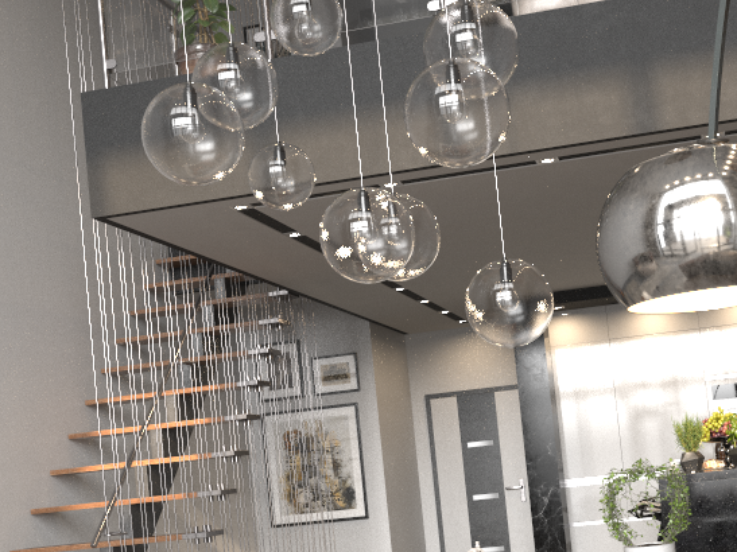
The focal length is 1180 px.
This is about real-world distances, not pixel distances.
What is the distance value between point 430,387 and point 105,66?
587cm

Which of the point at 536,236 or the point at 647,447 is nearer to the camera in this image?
the point at 536,236

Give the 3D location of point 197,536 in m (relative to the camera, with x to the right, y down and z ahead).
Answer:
(-0.93, 1.41, 6.37)

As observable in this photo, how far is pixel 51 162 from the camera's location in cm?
786

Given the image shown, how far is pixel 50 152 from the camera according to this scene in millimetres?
7860

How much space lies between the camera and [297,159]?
3.33 metres

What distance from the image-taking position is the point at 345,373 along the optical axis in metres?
10.1

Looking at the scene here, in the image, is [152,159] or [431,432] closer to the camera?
[152,159]

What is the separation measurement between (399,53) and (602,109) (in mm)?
954

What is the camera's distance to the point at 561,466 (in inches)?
373

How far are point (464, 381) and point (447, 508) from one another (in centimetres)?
120

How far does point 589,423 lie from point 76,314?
420 cm

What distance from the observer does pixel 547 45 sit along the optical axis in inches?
206

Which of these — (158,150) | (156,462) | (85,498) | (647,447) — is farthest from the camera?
(647,447)

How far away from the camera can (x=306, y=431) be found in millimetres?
10102

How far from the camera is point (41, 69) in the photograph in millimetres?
7923

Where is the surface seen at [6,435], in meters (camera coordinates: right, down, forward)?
(-2.05, 0.92, 6.84)

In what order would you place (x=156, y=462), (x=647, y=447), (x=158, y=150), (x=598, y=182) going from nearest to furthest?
(x=158, y=150)
(x=598, y=182)
(x=156, y=462)
(x=647, y=447)

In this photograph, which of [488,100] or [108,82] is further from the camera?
[108,82]

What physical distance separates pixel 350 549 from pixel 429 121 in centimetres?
775

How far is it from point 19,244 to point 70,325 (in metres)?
0.67

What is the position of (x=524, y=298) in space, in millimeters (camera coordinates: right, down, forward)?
(405, 57, 3045)

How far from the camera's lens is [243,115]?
10.1 feet
